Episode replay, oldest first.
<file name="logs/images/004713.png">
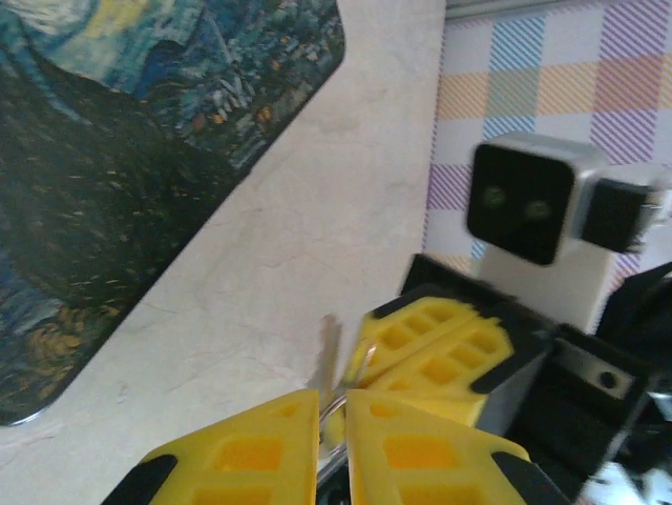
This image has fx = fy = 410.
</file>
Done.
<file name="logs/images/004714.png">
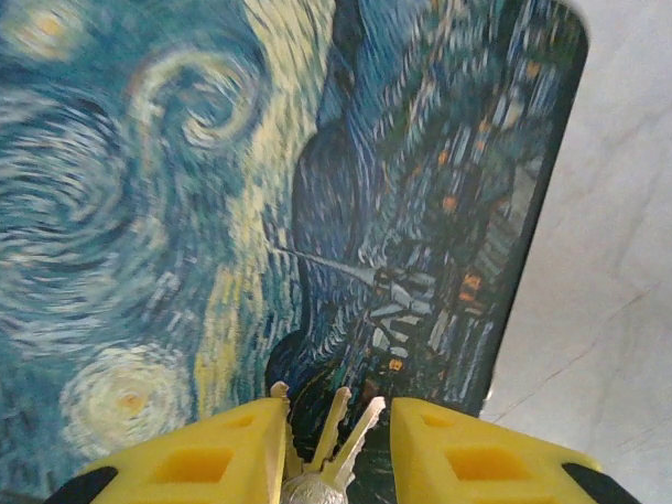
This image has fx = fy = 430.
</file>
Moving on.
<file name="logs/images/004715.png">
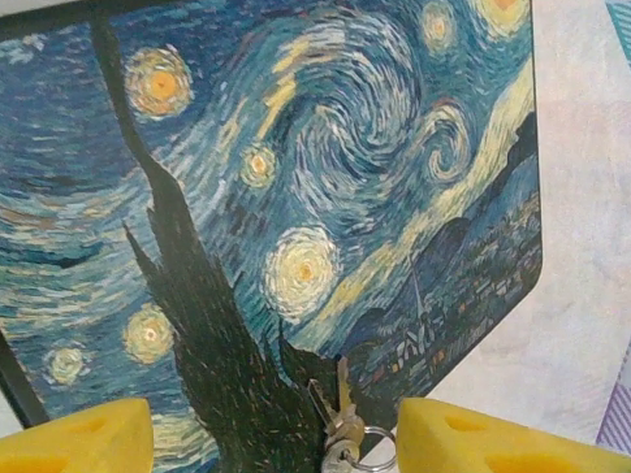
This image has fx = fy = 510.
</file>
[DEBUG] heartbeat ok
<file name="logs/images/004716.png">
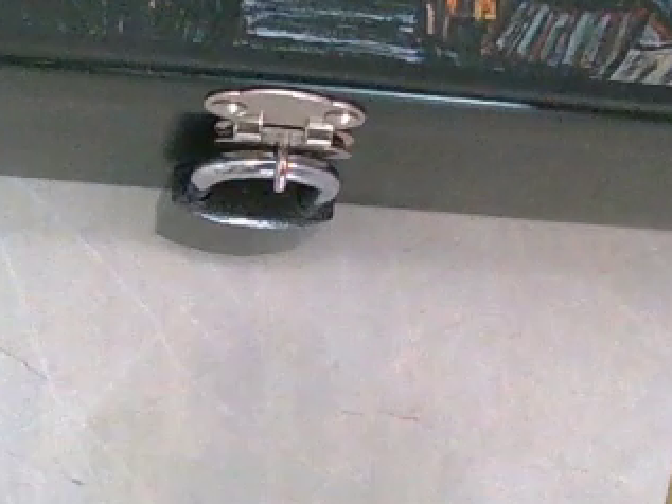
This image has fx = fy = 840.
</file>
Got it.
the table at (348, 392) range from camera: 19.2 centimeters
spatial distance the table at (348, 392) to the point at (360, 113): 8.9 centimeters
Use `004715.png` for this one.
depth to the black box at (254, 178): 14.7 centimeters
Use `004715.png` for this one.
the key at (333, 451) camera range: 18.6 centimeters
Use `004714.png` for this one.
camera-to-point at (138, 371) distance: 11.1 centimeters
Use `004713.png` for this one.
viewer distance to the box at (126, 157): 12.8 centimeters
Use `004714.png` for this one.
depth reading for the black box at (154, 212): 11.5 centimeters
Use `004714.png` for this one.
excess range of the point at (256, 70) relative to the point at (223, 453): 5.4 centimeters
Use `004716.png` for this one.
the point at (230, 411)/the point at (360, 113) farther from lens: the point at (230, 411)
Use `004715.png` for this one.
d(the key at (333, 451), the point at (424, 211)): 9.8 centimeters
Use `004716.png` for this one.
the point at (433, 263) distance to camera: 19.8 centimeters
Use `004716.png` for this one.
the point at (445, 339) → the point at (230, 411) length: 5.2 centimeters
